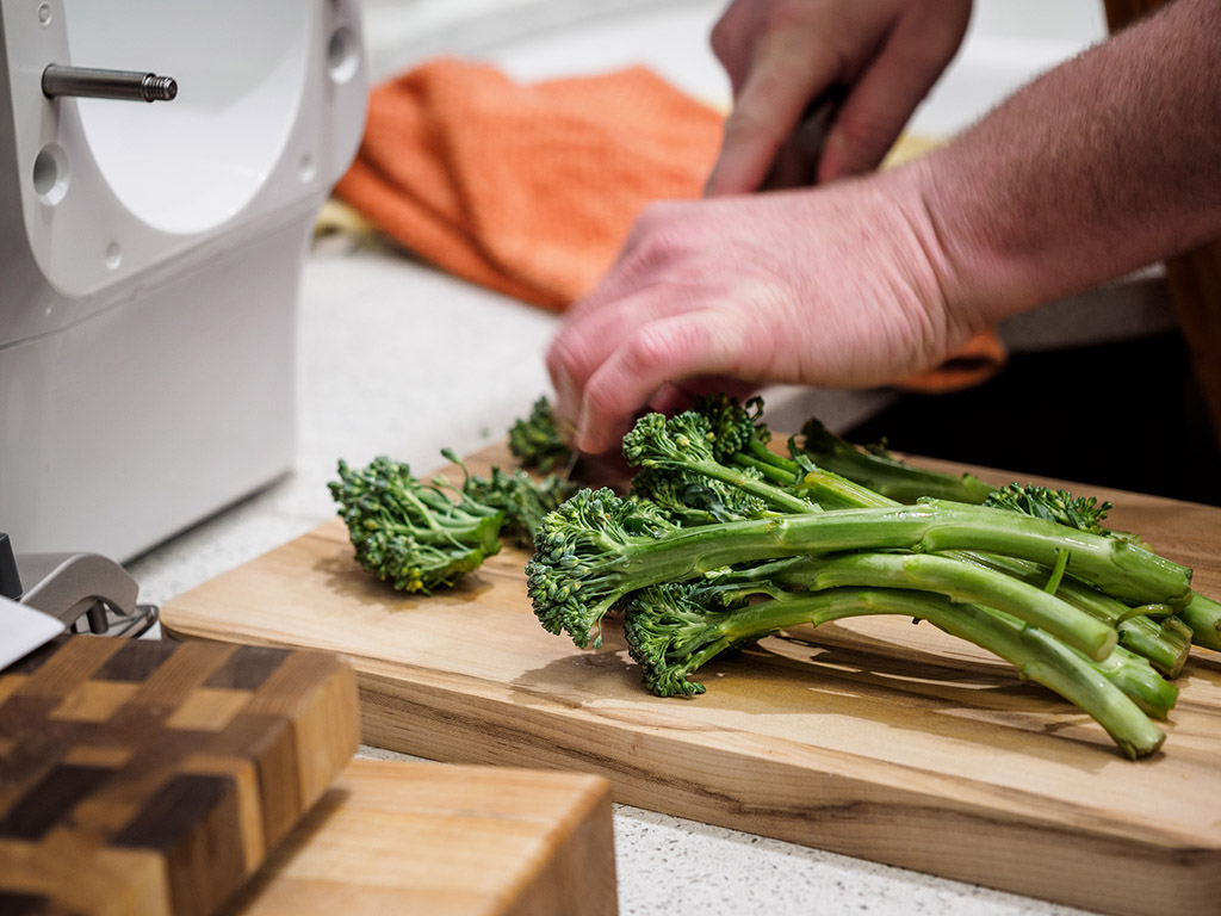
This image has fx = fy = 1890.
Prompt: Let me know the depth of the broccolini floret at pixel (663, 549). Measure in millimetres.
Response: 546 millimetres, roughly.

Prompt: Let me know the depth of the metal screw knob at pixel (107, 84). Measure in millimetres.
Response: 537 millimetres, roughly.

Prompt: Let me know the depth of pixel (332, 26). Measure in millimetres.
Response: 662 millimetres, roughly.

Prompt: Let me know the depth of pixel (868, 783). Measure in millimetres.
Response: 500 millimetres, roughly.

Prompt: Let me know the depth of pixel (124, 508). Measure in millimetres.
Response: 645 millimetres, roughly.

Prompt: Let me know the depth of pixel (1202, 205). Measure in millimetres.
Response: 611 millimetres, roughly.

